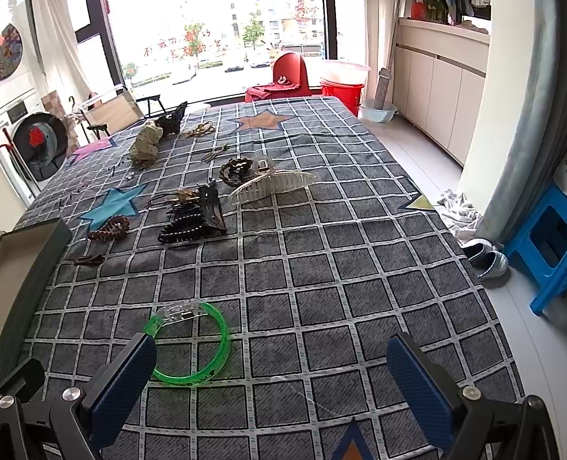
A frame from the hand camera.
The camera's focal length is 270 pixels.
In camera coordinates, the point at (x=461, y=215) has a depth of 109.6 cm.
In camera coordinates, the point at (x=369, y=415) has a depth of 15.0 cm.
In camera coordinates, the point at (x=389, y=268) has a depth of 24.4 cm.
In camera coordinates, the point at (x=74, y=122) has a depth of 143.4 cm.
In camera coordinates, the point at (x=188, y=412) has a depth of 15.7 cm.
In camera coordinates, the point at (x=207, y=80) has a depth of 194.2 cm.
